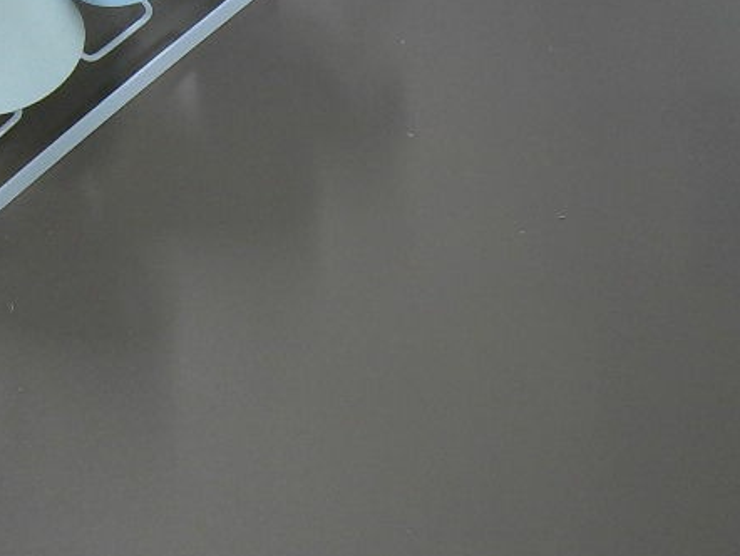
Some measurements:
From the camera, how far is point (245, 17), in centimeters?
42.6 centimetres
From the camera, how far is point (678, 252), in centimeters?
38.7 centimetres
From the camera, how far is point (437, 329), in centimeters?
39.2 centimetres
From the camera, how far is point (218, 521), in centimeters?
38.7 centimetres
